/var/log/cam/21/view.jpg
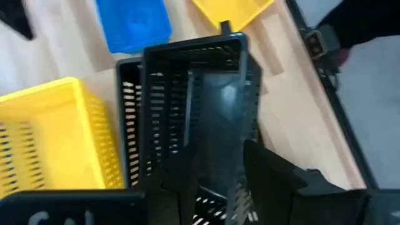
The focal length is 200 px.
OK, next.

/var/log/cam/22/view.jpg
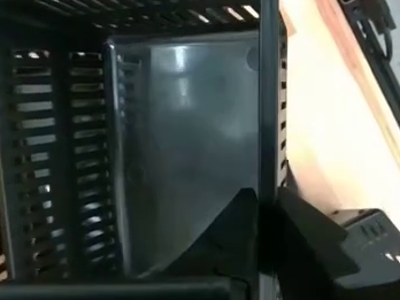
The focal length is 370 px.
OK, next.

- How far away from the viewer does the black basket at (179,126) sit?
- The depth is 16.4 centimetres.
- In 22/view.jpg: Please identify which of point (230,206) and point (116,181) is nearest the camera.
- That would be point (230,206).
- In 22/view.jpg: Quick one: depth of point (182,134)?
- I'd say 16.4 centimetres.
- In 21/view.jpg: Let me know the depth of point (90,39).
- About 42.5 centimetres from the camera.
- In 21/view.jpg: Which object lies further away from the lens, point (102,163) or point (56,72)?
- Point (56,72), by depth.
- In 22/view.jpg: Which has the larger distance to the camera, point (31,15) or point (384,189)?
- The farther one is point (384,189).
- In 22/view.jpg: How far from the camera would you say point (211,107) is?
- The depth is 15.7 centimetres.
